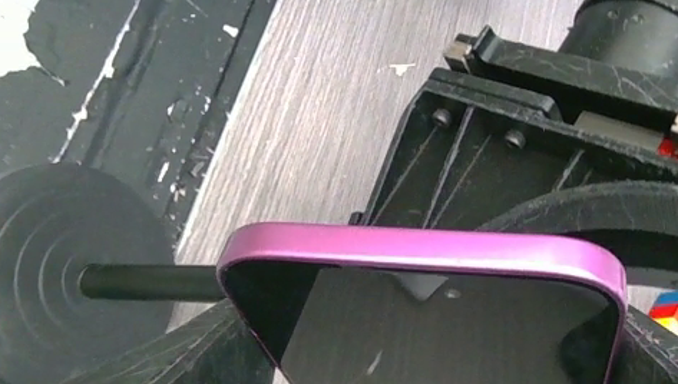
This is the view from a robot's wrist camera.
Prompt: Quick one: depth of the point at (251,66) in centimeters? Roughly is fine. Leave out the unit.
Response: 43

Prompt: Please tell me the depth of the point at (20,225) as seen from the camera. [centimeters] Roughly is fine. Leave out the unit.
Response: 34

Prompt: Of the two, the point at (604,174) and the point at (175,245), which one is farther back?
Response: point at (175,245)

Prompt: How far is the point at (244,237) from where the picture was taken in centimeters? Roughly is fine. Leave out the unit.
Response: 11

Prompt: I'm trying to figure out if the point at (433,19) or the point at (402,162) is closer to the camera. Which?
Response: point at (402,162)

